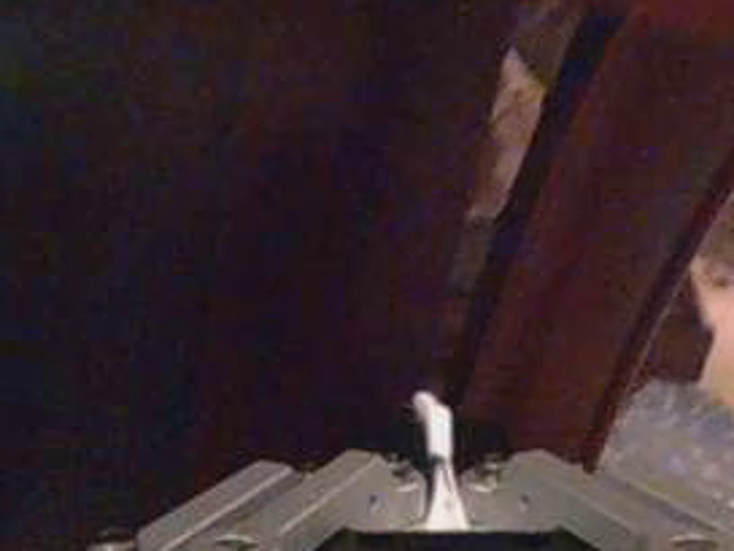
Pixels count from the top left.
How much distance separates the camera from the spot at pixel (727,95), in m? 0.342 meters
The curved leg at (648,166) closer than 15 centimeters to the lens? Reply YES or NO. NO
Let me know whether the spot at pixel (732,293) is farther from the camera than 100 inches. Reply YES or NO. NO
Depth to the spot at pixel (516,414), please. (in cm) 43.6 centimeters
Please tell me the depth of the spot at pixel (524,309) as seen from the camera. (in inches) 15.9 inches
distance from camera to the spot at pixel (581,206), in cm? 37.2 centimeters
